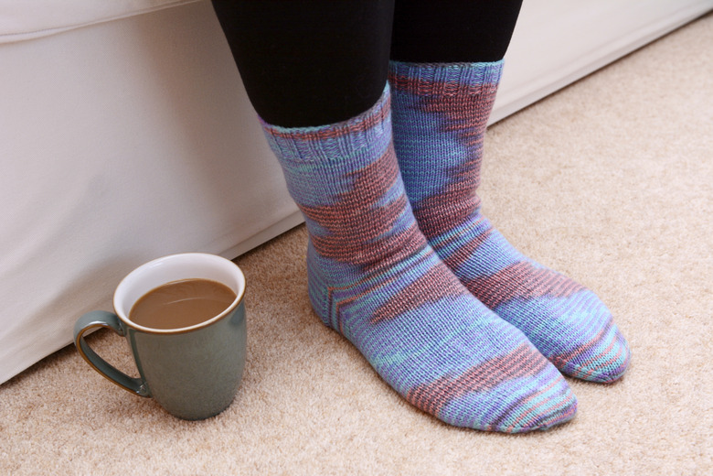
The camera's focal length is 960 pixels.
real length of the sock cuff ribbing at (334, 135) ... 8 centimeters
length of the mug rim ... 9 centimeters
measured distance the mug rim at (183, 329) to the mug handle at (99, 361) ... 7 centimeters
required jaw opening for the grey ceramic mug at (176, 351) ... 11 centimeters
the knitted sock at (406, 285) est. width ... 8 centimeters
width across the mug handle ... 3 centimeters
